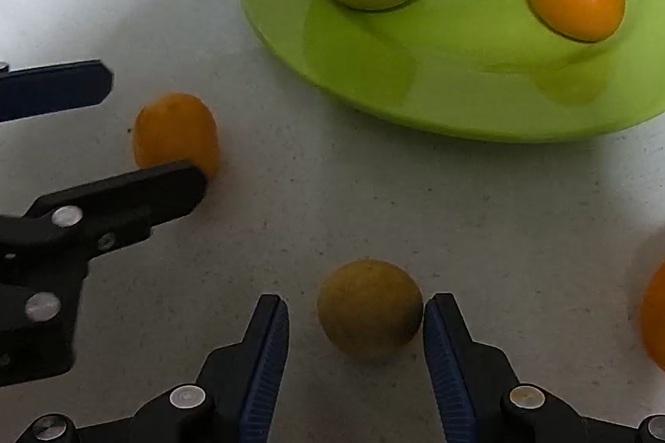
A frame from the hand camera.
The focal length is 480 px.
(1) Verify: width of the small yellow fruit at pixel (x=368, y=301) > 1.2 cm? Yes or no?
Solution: yes
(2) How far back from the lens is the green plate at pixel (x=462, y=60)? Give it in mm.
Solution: ~166 mm
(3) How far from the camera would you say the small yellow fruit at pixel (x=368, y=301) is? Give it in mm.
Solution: ~115 mm
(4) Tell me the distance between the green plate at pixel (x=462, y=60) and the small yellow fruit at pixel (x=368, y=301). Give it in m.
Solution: ~0.096 m
